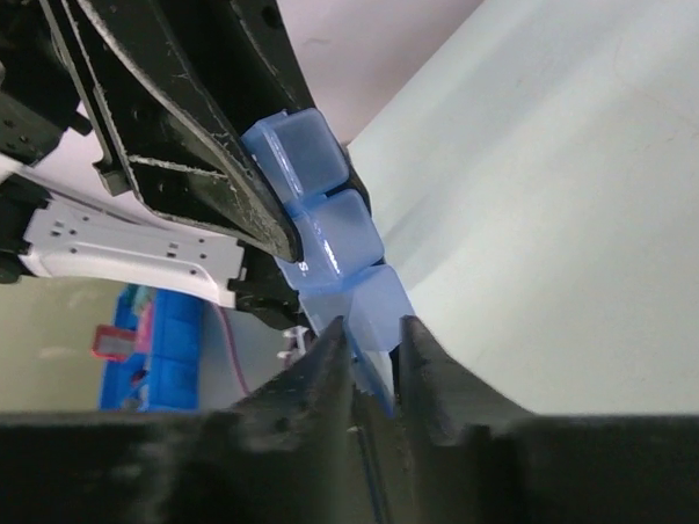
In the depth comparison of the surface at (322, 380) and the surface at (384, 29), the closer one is the surface at (322, 380).
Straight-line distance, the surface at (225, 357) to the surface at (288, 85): 0.677 m.
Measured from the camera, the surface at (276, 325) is 0.550 m away.
